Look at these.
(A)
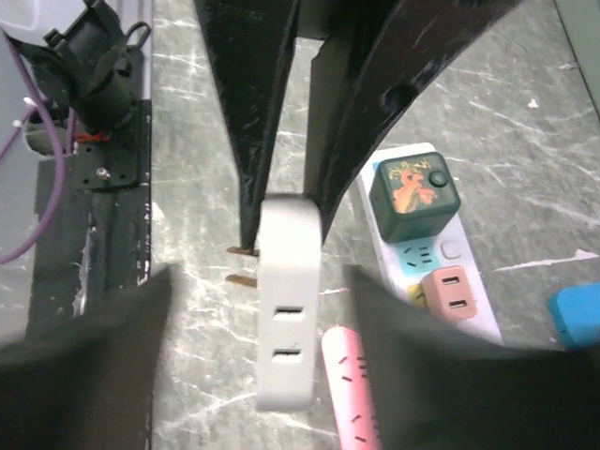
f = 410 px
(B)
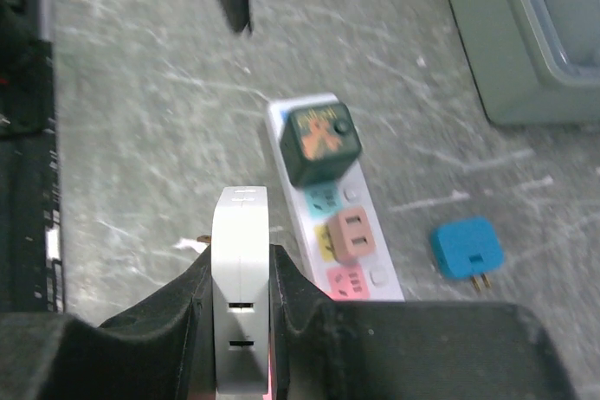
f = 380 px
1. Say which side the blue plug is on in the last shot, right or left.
right
